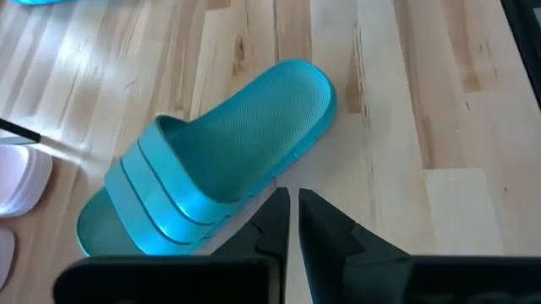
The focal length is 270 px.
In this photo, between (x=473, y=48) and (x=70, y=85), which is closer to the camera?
(x=473, y=48)

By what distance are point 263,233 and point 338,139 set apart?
19.6 centimetres

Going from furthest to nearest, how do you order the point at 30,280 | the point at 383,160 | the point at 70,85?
the point at 70,85, the point at 30,280, the point at 383,160

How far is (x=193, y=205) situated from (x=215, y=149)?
71 mm

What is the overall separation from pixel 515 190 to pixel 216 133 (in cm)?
24.4

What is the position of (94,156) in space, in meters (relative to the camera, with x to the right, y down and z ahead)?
(-0.200, 0.002, 0.305)

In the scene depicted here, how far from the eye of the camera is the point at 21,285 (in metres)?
0.27

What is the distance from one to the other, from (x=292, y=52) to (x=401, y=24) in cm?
11.4

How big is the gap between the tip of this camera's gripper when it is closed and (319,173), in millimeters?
136

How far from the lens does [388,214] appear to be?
0.718 ft

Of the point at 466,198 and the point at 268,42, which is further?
the point at 268,42

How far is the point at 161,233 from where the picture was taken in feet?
0.64

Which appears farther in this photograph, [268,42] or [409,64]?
[268,42]

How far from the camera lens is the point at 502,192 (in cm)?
20.6

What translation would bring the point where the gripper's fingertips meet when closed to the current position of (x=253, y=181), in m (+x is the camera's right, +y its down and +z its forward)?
(-0.027, 0.004, 0.126)

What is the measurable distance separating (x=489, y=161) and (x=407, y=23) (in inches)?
6.20

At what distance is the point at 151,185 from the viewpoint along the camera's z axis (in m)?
0.20

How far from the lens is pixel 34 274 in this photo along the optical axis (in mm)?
268

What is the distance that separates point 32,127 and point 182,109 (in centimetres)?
20.9

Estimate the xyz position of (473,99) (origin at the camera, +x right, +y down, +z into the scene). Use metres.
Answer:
(0.175, -0.048, 0.236)

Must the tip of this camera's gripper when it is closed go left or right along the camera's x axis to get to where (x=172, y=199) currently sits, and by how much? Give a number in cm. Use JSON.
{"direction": "left", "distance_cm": 8.0}

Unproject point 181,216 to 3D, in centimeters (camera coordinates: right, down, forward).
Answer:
(-6.4, 4.3, 19.1)

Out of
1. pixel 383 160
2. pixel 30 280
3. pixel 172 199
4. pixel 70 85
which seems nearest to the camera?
pixel 172 199

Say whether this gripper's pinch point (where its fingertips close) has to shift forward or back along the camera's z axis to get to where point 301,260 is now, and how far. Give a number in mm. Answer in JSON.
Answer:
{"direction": "forward", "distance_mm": 112}

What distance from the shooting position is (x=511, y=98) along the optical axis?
22.9cm

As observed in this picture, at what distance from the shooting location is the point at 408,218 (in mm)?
214

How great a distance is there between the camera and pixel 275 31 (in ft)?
1.02
